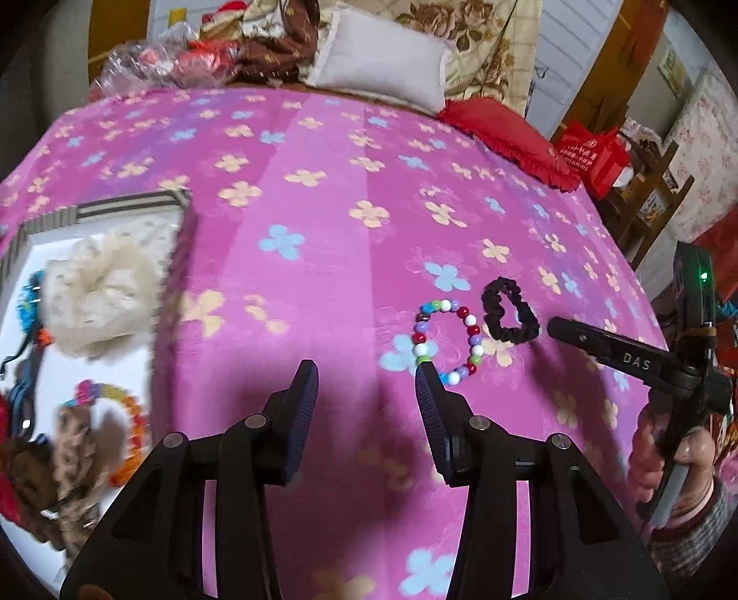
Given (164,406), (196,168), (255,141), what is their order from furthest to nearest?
(255,141)
(196,168)
(164,406)

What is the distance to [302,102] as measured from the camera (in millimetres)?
422

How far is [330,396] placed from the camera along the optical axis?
6.35 inches

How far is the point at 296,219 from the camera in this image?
0.237 metres

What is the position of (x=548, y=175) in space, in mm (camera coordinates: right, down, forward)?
(437, -301, 525)

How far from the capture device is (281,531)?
0.109 meters

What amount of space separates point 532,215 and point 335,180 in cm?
32.3

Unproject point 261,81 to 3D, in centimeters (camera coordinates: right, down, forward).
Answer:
(-27.2, -58.1, 54.5)

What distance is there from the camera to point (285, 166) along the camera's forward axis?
0.282 m

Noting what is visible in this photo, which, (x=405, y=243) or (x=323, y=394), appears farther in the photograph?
(x=405, y=243)

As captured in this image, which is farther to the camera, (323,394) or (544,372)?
(544,372)

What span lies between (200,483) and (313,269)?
169 millimetres

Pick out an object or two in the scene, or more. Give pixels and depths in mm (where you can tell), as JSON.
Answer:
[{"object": "bed", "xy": [322, 240], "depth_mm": 230}, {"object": "cream scrunchie", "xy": [103, 296]}, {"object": "box", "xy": [115, 206]}, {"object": "rainbow bead bracelet", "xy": [124, 416]}, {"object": "black scrunchie", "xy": [509, 317], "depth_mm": 239}]

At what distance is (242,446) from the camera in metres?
0.065

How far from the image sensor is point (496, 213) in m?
0.346

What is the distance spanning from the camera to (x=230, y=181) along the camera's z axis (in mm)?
246

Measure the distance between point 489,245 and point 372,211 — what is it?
13.7 cm

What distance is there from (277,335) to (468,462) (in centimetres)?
14.1
